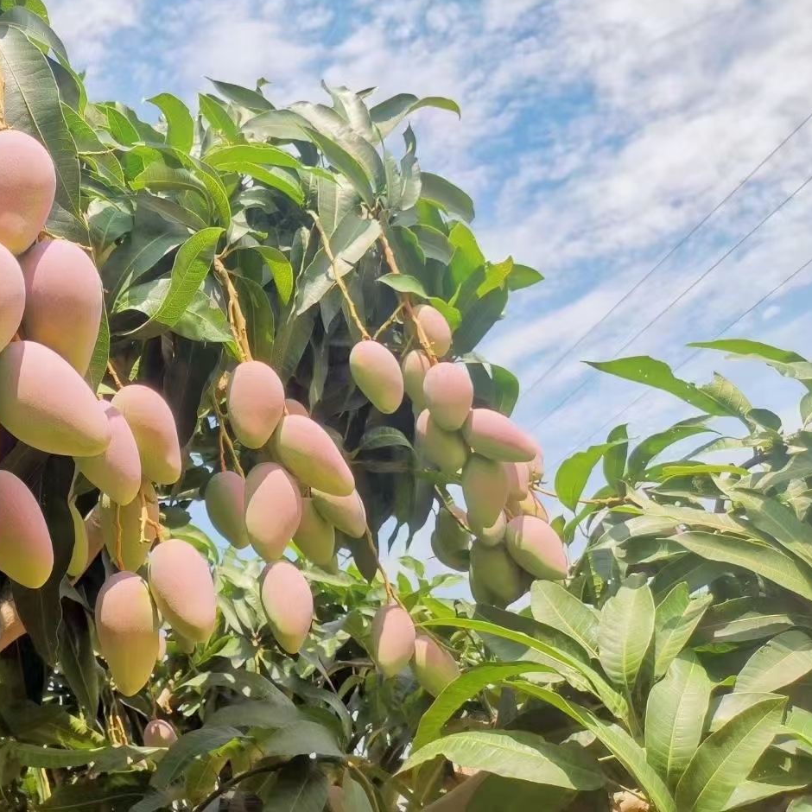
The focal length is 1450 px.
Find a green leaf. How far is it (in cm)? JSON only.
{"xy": [516, 758], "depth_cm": 130.2}
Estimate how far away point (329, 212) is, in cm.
166.9
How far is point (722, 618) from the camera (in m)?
1.527
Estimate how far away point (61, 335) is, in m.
1.088
